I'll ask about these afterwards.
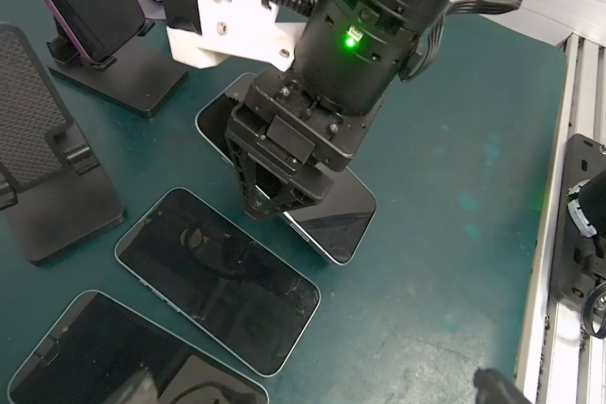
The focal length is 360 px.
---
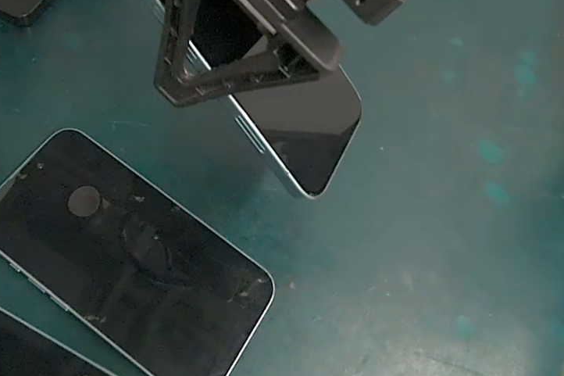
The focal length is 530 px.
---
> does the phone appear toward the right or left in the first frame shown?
left
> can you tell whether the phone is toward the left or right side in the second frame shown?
left
